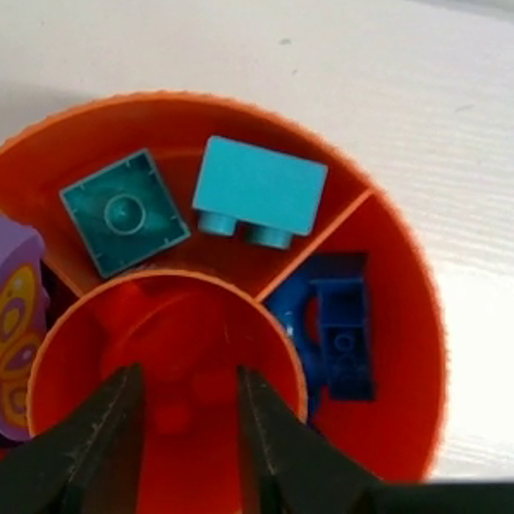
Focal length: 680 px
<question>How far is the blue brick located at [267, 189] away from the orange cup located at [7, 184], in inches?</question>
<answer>2.8in.</answer>
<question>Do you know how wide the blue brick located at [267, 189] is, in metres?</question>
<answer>0.019m.</answer>
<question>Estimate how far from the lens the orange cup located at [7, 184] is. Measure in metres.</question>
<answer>0.183m.</answer>
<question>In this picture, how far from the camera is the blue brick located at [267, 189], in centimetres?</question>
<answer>17.4cm.</answer>
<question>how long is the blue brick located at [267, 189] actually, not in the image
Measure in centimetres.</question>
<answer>3.2cm.</answer>
